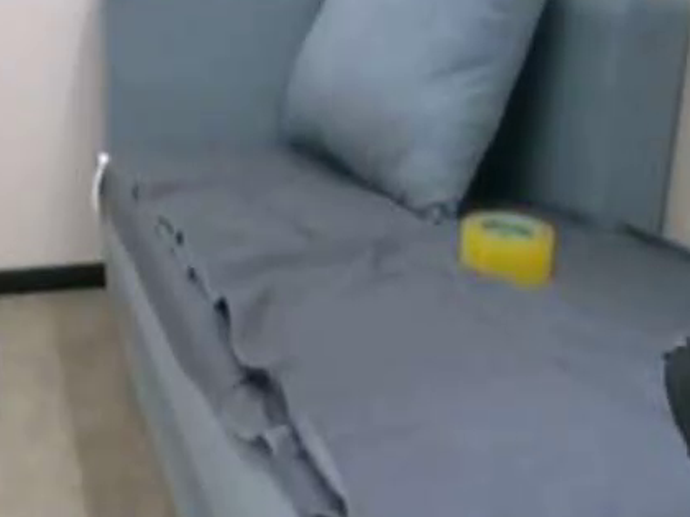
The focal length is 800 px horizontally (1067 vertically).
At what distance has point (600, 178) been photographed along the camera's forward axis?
1270mm

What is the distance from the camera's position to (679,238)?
4.295 ft

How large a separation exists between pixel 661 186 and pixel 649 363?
525 millimetres

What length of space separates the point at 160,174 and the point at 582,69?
0.685m

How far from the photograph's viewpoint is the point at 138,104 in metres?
1.702

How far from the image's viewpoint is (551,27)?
1.339 metres

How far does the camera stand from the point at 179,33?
1.719m

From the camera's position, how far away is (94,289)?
1.891 metres

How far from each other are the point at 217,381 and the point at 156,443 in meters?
0.449

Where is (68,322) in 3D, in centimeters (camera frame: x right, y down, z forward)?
(-61.5, 10.6, 170.8)

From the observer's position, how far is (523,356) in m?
0.826

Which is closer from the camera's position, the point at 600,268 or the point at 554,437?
the point at 554,437

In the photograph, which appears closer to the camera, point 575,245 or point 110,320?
point 575,245

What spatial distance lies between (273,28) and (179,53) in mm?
210

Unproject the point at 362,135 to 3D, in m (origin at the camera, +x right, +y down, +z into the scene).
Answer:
(0.024, -0.155, 1.402)

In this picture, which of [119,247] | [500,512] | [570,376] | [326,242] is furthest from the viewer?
[119,247]

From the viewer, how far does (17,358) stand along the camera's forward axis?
1528 mm

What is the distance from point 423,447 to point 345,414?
2.70 inches

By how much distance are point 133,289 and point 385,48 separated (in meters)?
0.530

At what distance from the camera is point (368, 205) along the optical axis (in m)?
1.270

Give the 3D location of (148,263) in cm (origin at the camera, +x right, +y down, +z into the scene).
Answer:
(-27.0, 0.6, 107.1)

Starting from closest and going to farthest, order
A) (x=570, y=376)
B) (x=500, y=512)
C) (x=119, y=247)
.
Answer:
(x=500, y=512), (x=570, y=376), (x=119, y=247)

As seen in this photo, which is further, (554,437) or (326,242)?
(326,242)
